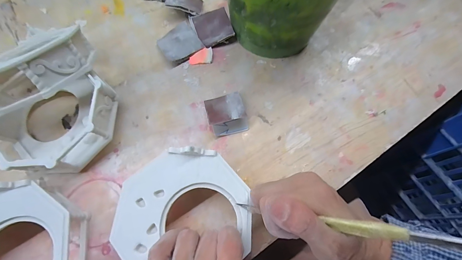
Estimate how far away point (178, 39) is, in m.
0.31
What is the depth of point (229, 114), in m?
0.26
